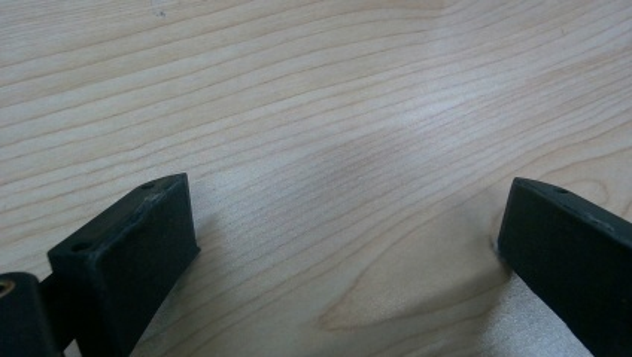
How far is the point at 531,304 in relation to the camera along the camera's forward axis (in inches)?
3.65

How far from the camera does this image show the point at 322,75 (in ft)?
0.421

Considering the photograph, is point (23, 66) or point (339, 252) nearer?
point (339, 252)

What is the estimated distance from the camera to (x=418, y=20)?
14.2 cm

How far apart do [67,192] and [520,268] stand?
0.456 ft

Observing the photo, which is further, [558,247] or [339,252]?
[339,252]

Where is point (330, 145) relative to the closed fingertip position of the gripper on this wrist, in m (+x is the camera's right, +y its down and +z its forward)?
(-0.005, -0.019, 0.001)

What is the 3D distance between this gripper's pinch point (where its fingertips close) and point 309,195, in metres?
0.014

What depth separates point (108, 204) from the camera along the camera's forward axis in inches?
4.10

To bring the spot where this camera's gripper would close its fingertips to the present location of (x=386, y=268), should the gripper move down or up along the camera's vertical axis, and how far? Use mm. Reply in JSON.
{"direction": "down", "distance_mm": 19}

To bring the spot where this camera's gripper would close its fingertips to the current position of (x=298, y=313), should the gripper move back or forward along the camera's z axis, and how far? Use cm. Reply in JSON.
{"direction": "back", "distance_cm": 2.2}

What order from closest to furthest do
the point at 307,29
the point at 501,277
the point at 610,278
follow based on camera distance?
the point at 610,278, the point at 501,277, the point at 307,29

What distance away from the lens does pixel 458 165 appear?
11.1cm

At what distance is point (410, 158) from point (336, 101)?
3.5 cm

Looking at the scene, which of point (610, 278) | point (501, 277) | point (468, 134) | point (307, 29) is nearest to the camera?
point (610, 278)

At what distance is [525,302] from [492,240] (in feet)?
0.063

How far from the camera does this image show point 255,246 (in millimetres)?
100

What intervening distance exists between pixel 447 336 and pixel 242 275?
0.061 meters

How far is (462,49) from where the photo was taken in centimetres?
13.4

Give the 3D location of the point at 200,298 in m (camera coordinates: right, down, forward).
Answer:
(-0.033, 0.035, 0.093)

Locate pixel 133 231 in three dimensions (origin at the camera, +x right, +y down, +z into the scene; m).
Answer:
(-0.036, 0.010, 0.063)

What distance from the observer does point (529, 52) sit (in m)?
0.134

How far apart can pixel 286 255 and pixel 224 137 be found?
0.048 m

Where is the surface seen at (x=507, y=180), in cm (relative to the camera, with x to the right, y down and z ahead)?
(6.5, 0.1, 10.9)

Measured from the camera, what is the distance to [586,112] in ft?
0.397
